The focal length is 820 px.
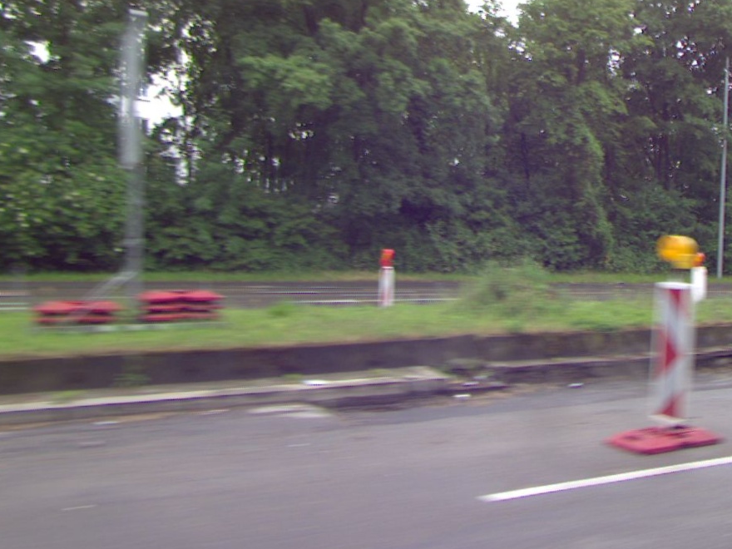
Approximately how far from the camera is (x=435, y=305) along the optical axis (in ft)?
39.8

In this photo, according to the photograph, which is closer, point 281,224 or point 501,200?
point 281,224

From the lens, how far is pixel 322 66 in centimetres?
2616

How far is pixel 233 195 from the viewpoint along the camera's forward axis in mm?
28771

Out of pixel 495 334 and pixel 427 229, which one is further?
pixel 427 229

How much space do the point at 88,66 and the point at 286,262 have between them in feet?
28.6

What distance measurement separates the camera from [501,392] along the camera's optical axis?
29.6 ft

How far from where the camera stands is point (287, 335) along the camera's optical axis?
9.08 meters

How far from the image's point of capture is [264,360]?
8899 mm

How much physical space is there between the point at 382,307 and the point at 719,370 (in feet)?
15.8

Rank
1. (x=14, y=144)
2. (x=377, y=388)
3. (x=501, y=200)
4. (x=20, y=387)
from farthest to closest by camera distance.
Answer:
(x=501, y=200) → (x=14, y=144) → (x=377, y=388) → (x=20, y=387)

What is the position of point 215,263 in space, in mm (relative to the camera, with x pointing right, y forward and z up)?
(-4971, 28407, 376)

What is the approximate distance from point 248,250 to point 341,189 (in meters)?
4.02

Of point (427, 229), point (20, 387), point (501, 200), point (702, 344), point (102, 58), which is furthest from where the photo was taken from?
point (501, 200)

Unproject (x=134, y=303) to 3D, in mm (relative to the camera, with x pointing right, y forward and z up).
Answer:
(-2574, 9727, -303)

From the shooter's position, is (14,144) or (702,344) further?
(14,144)

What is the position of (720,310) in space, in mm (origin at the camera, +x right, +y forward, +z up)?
(5623, 12398, -567)

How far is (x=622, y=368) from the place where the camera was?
10397 mm

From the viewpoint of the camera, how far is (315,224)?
111 feet

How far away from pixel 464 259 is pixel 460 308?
20441 millimetres

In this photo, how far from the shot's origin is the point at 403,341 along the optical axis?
9.46 m

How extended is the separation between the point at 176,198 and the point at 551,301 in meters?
20.8

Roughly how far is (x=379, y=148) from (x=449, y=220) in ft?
13.9
